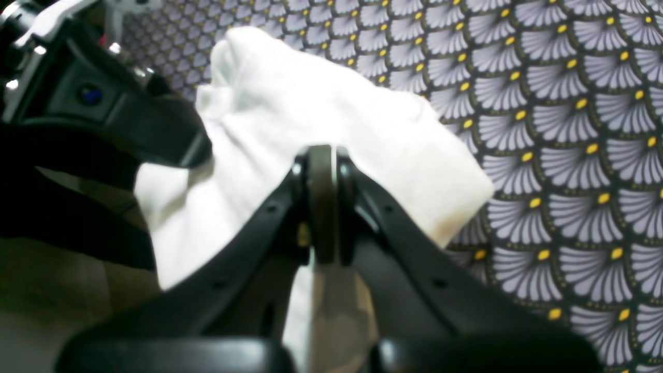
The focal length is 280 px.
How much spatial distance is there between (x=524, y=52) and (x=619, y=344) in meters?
0.159

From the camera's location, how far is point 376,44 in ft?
0.754

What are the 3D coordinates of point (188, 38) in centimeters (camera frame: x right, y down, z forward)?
(-18.6, -19.3, 36.7)

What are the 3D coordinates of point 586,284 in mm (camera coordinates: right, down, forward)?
(115, 44, 127)

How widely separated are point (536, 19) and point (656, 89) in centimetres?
7.6

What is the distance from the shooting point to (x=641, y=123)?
0.137 meters

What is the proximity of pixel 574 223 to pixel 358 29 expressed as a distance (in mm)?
211

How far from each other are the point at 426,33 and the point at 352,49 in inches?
2.38

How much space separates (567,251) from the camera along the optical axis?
13.3 cm

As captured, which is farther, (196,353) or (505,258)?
(505,258)

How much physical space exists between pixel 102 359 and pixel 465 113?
192 mm

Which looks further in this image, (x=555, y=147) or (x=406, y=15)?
(x=406, y=15)

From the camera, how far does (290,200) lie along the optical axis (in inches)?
3.46

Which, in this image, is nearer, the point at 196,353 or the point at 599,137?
the point at 196,353

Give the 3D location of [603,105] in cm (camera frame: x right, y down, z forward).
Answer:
(14.2, -4.3, 14.6)

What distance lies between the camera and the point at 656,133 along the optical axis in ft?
0.439

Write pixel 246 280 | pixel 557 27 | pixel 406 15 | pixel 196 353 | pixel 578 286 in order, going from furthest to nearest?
pixel 406 15 → pixel 557 27 → pixel 578 286 → pixel 246 280 → pixel 196 353

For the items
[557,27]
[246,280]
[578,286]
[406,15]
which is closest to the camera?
[246,280]

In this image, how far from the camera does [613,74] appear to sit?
14.9cm

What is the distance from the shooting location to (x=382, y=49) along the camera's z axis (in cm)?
22.5

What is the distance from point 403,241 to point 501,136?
5.08 inches

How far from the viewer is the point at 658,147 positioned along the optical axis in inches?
5.19

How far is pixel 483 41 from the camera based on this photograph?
0.614ft
